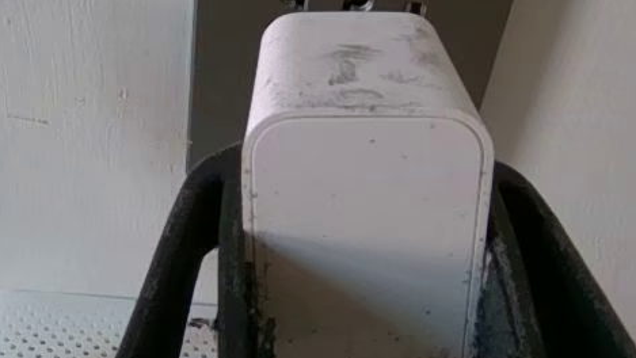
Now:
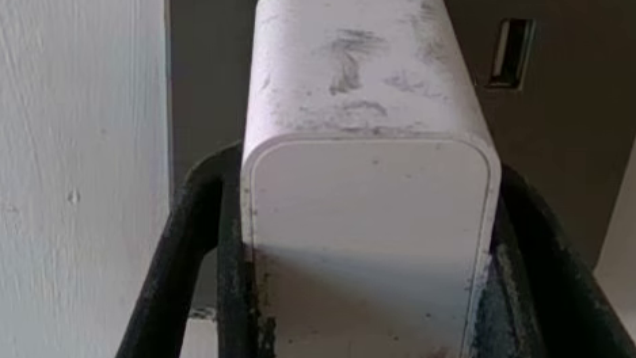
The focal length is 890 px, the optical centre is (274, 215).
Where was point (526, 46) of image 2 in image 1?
hidden
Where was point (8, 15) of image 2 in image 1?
out of view
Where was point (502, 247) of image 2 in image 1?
on the gripper
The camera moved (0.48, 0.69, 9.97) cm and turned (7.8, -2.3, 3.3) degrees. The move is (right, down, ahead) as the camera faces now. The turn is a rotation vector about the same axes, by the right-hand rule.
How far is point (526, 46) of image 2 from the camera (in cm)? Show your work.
Match in image 1: hidden, so can't triangulate
Estimated depth ~ 15.8 cm
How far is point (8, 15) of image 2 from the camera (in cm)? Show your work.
Match in image 1: out of view, so can't triangulate
Estimated depth ~ 16.7 cm
